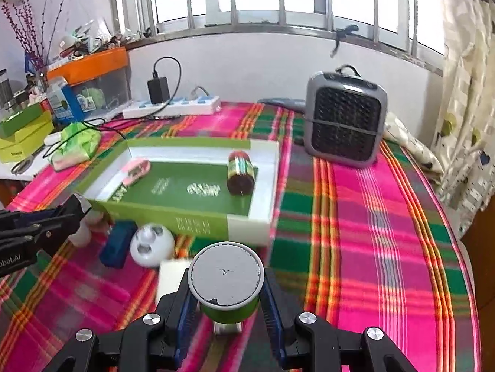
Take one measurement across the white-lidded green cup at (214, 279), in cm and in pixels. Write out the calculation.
Physical size ≈ 3.4 cm
Edge pixels: (187, 272), (260, 291)
Apparent size = √((260 - 187)² + (291 - 272)²) = 75 px
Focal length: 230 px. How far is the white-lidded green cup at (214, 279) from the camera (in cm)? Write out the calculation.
Distance = focal length · physical size / apparent size = 230 · 3.4 / 75 = 10.4 cm
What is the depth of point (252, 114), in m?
0.471
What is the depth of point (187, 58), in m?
0.599
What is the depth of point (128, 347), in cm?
6.2
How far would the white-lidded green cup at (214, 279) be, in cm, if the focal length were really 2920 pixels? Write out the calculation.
Distance = focal length · physical size / apparent size = 2920 · 3.4 / 75 = 132.4 cm
